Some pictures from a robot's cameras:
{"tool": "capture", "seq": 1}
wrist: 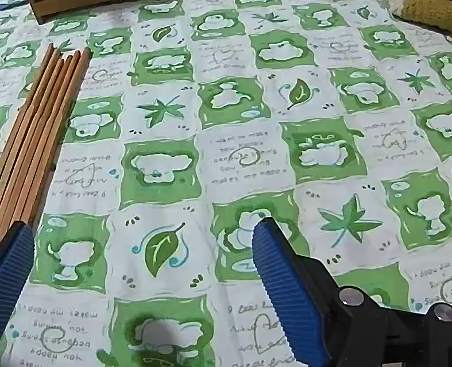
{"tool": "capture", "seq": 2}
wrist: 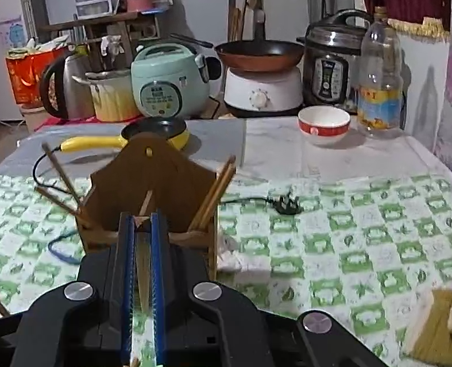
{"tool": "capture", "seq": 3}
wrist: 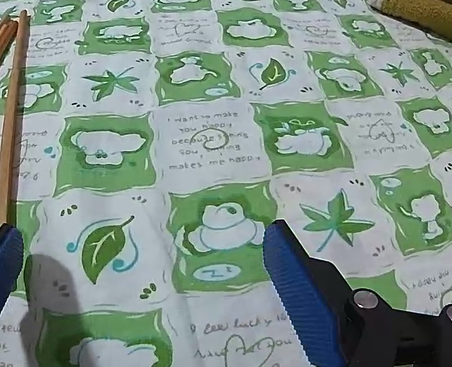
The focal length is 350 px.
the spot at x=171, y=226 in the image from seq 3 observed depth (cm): 13.3
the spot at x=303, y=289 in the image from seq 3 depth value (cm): 9.2
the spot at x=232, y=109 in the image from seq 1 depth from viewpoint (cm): 21.7
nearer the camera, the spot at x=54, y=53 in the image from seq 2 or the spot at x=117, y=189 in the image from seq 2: spot at x=117, y=189 in the image from seq 2
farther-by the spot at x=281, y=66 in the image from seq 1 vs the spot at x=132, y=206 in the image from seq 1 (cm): 5.9
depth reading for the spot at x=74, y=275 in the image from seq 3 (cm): 11.6
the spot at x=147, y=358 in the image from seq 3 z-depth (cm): 10.3
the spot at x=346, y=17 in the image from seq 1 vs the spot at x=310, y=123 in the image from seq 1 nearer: spot at x=310, y=123 in the image from seq 1
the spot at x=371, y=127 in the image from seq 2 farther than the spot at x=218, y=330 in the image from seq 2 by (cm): 69.4
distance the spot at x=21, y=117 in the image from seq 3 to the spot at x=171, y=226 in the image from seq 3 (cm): 9.9
